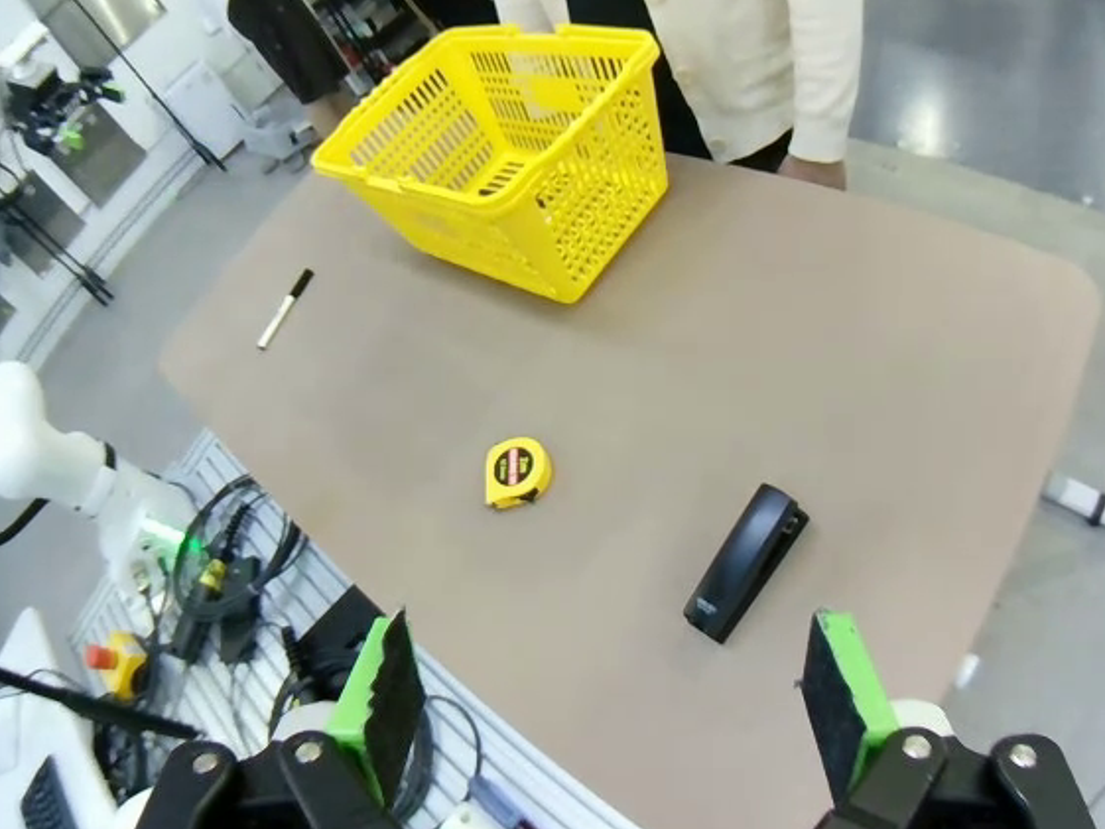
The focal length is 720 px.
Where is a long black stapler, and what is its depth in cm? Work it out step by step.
Position in the image: (745, 562)
Edge pixels: (699, 631), (789, 496)
Span in pixels = √((789 - 699)² + (631 - 496)²) = 162 px
Physical span ≈ 11.4 cm
Depth = focal length × physical span / span in pixels = 720 × 11.4 / 162 = 50.7 cm
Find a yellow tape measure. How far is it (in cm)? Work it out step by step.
Position in the image: (515, 473)
Edge pixels: (519, 438), (519, 505)
Span in pixels = 505 - 438 = 67 px
Physical span ≈ 6.2 cm
Depth = focal length × physical span / span in pixels = 720 × 6.2 / 67 = 66.6 cm
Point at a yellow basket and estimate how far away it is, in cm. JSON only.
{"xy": [503, 154], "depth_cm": 91.0}
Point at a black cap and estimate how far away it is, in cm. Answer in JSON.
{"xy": [304, 282], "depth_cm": 95.3}
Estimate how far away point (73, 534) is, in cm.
245.9
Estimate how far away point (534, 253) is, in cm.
64.6
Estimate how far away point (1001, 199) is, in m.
1.724
